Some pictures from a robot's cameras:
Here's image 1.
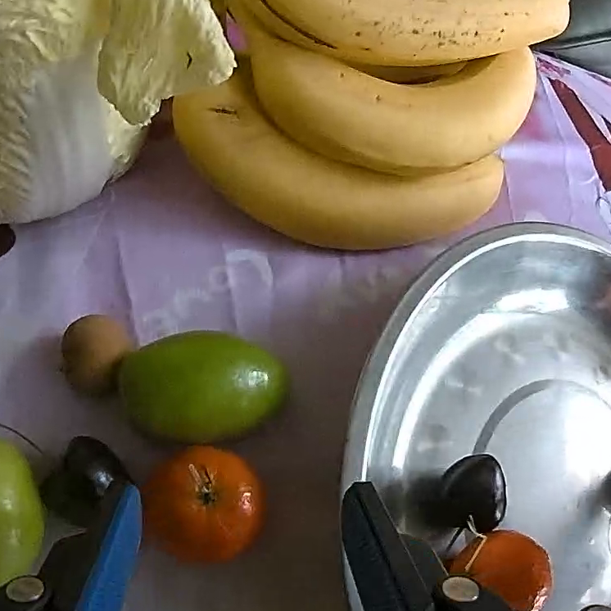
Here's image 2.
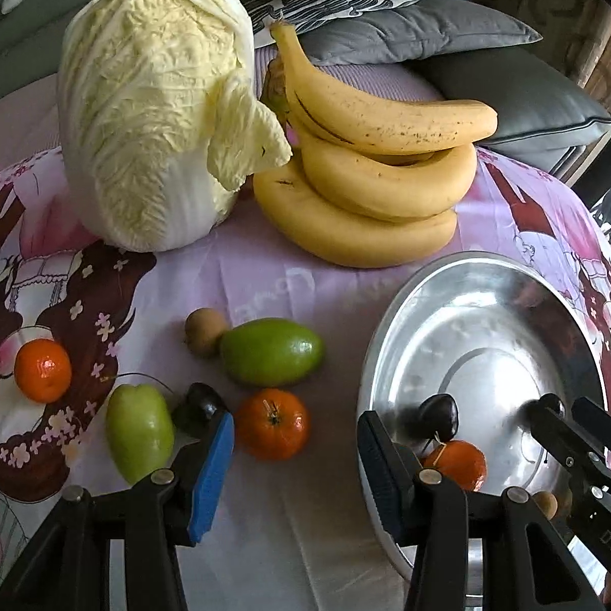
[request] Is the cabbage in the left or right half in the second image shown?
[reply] Left.
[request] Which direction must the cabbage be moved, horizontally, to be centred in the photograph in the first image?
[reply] Right.
